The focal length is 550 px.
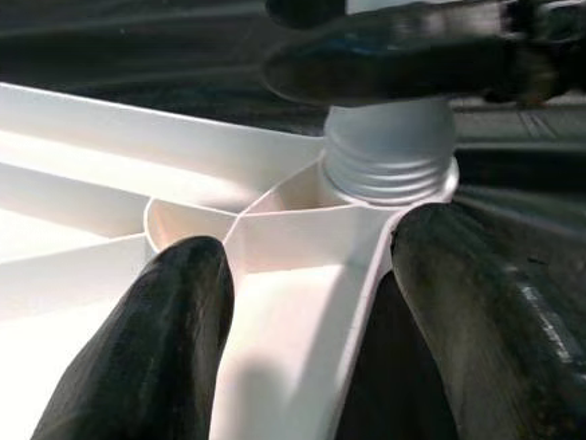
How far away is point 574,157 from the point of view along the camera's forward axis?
0.26m

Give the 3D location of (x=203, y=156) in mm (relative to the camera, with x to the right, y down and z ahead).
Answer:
(-38, -27, 228)

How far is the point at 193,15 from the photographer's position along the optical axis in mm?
347

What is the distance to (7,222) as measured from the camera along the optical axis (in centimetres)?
21.2

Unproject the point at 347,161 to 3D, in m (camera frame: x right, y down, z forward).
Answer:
(0.018, -0.020, 0.188)

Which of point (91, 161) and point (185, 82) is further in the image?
point (185, 82)

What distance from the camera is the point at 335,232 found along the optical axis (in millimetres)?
186

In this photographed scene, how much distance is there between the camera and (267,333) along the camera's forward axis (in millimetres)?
166

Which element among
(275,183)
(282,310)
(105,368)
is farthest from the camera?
(275,183)

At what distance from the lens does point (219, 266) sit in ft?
0.31

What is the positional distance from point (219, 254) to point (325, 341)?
76 mm

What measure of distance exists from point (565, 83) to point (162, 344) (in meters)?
0.14

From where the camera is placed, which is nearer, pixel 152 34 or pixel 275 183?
pixel 275 183

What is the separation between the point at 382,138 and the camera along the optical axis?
17.8 cm

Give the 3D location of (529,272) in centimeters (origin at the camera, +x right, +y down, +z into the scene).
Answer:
(3.0, 0.7, 7.3)

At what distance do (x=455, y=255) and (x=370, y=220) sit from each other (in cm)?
10.4

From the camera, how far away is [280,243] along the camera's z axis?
186mm

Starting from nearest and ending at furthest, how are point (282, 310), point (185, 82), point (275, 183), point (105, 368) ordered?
point (105, 368), point (282, 310), point (275, 183), point (185, 82)

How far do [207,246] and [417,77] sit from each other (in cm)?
8.1

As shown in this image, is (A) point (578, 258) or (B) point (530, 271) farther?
(A) point (578, 258)

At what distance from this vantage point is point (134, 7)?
350 mm
